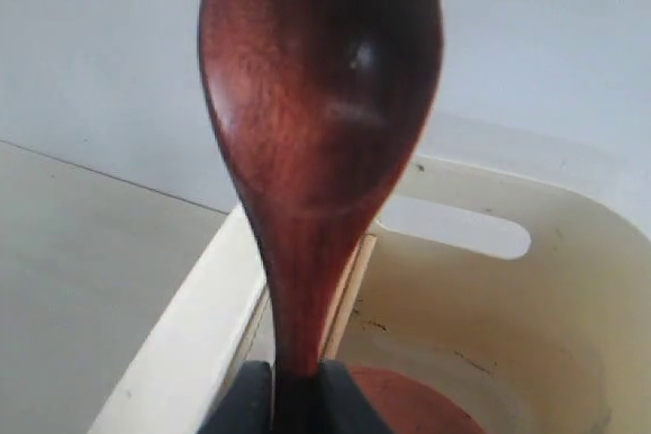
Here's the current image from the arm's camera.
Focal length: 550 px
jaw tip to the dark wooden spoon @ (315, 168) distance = 5.4cm
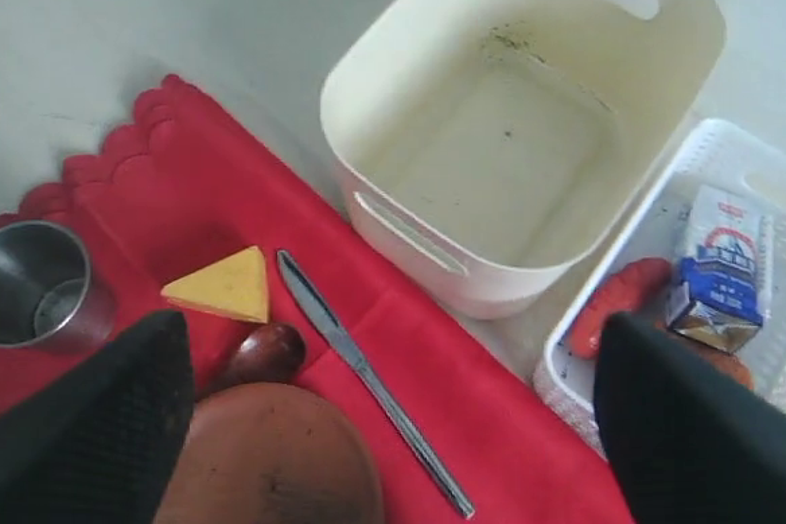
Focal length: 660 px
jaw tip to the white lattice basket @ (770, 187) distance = 41.8cm
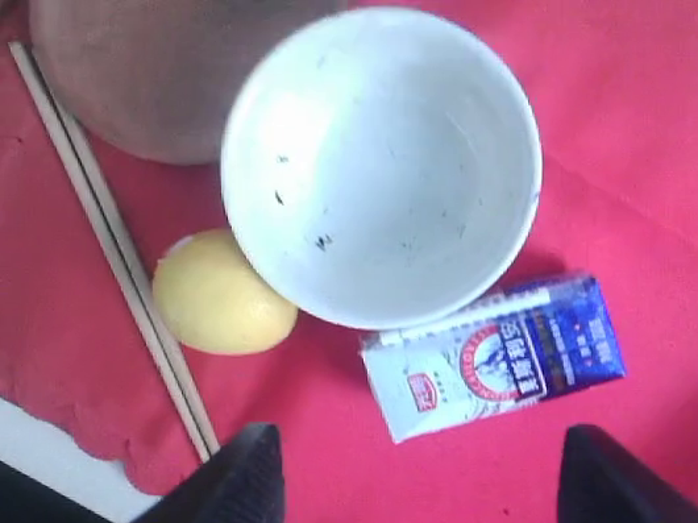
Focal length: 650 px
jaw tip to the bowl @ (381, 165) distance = 20.9cm
